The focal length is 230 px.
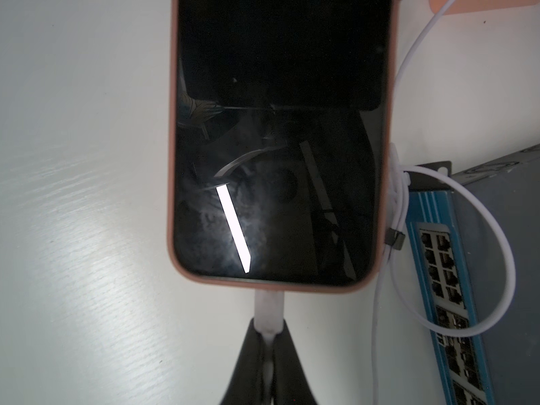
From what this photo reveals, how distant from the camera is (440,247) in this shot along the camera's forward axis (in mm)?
188

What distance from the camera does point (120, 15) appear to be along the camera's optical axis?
15.0 cm

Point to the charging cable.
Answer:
(269, 304)

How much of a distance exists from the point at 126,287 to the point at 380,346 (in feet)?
0.69

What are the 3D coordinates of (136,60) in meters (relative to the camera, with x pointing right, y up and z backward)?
(-0.091, 0.090, -0.153)

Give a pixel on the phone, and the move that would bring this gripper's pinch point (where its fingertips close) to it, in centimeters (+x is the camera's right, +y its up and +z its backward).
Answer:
(277, 140), offset (0.3, 6.8, 2.3)

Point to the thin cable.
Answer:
(506, 252)

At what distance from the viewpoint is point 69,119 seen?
0.14 metres

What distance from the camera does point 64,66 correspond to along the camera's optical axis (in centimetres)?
14.2

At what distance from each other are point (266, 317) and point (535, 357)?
258 mm

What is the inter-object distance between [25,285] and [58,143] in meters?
0.08

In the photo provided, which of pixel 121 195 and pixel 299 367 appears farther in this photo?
pixel 121 195

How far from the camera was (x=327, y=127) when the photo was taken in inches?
2.83

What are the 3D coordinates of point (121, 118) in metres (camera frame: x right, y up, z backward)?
(-0.100, 0.053, -0.150)

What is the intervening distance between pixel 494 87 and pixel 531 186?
115mm

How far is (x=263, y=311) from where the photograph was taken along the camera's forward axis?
80 millimetres

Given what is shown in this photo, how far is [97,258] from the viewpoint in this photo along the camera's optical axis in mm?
147

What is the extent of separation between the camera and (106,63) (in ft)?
0.49

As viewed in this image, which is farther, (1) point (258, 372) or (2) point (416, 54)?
(2) point (416, 54)

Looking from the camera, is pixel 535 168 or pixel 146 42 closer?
pixel 146 42
